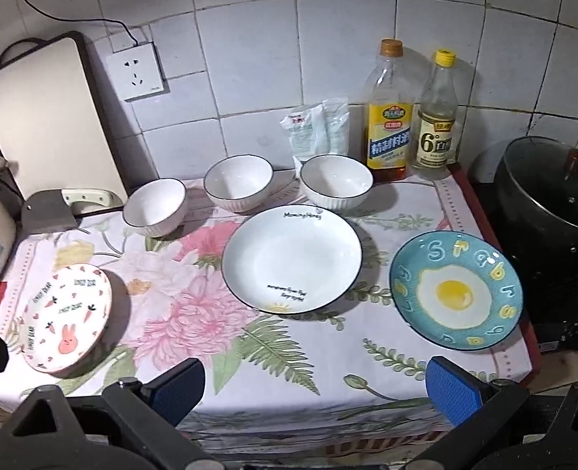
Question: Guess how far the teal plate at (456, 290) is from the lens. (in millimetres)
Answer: 494 mm

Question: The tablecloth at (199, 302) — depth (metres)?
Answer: 0.531 m

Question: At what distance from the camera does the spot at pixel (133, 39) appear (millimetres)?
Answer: 501 mm

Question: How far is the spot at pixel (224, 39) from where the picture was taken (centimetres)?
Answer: 52.8 cm

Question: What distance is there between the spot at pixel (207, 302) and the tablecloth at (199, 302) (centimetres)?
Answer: 1.4 cm

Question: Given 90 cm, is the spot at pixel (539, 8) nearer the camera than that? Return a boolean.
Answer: true

